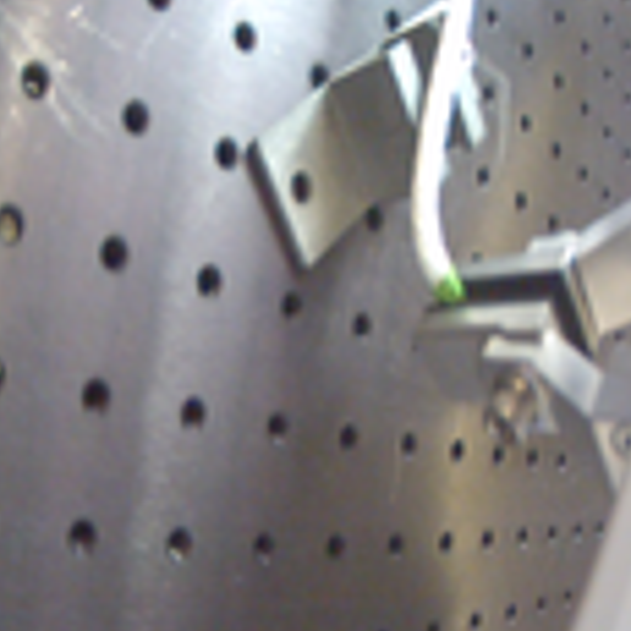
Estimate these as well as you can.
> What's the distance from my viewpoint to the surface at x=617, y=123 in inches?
About 10.7 in
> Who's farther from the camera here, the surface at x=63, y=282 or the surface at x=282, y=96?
The surface at x=282, y=96
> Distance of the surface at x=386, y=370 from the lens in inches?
About 6.9 in
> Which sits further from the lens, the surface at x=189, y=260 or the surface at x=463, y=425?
The surface at x=463, y=425
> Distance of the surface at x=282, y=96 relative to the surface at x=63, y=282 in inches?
About 2.7 in
